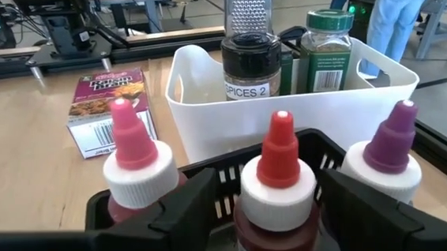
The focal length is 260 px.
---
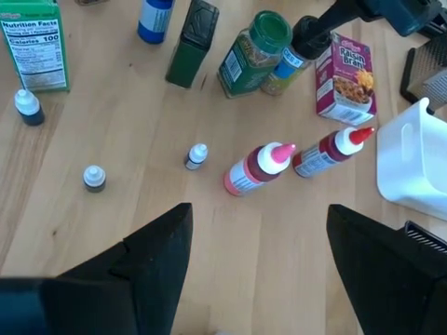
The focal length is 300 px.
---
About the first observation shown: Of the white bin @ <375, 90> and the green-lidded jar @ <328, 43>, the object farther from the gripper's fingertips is the green-lidded jar.
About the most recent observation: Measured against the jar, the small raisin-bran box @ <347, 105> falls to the right in the image.
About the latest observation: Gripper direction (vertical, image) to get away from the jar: down.
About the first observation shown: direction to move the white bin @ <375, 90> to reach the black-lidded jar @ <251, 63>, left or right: left
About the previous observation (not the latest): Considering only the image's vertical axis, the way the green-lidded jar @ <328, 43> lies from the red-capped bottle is up.
